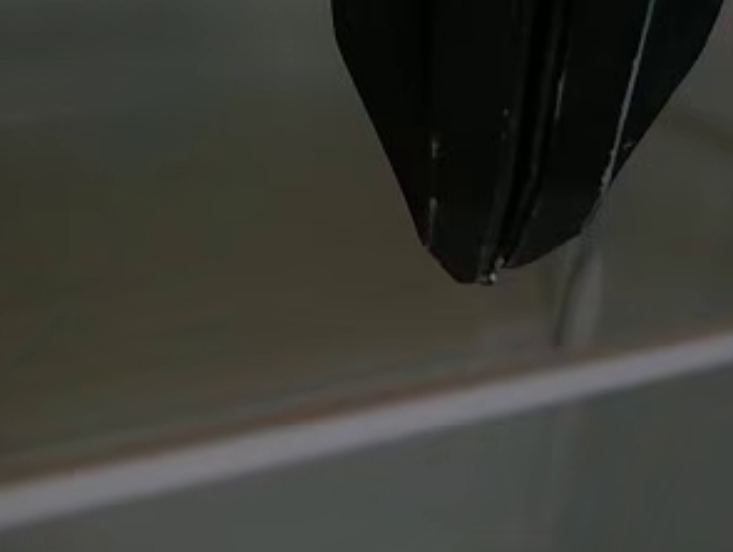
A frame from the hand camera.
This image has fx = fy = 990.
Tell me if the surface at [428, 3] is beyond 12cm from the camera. No.
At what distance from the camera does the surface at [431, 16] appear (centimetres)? 7.3
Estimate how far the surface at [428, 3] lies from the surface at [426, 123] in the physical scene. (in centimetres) 1.1
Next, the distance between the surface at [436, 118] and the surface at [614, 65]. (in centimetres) 1.4
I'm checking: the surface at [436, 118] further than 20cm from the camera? No.
